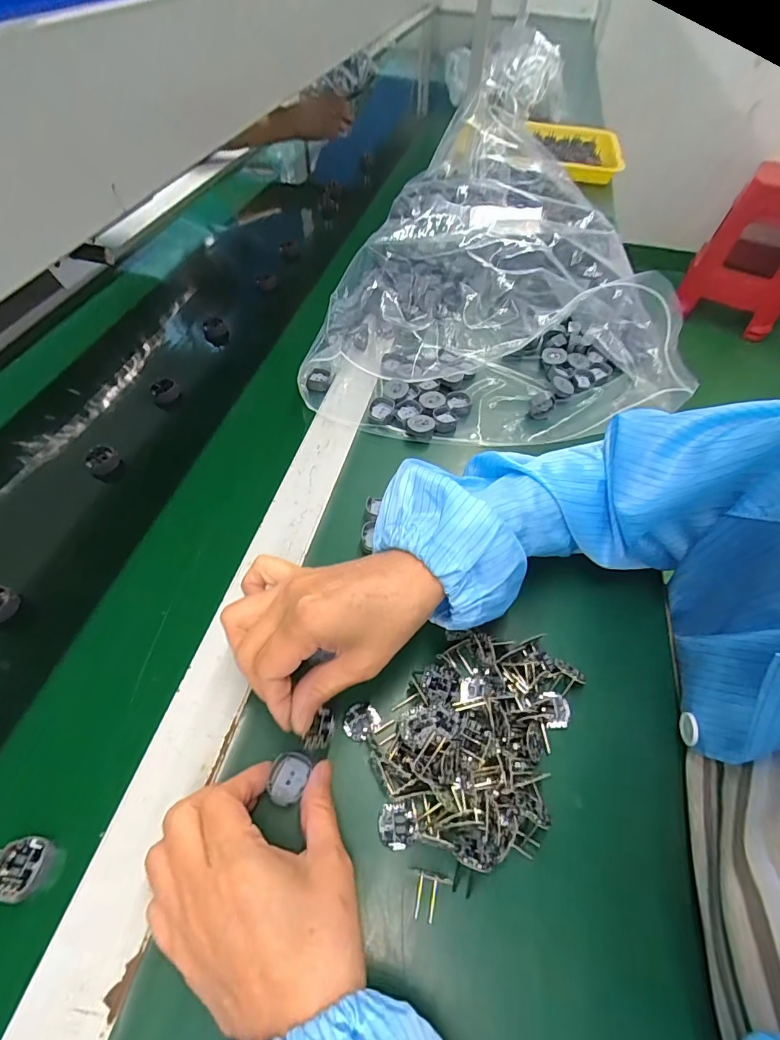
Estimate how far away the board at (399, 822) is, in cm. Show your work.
Edge pixels: (396, 800), (396, 851)
Real size ≈ 3.1 cm
Apparent size = 851 - 800 = 51 px
Focal length ≈ 470 px
Distance = focal length · real size / apparent size = 470 · 3.1 / 51 = 28.6 cm
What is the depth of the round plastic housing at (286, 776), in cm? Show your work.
Edge pixels: (298, 751), (277, 806)
Real size ≈ 3.6 cm
Apparent size = √((298 - 277)² + (806 - 751)²) = 59 px
Distance = focal length · real size / apparent size = 470 · 3.6 / 59 = 28.7 cm
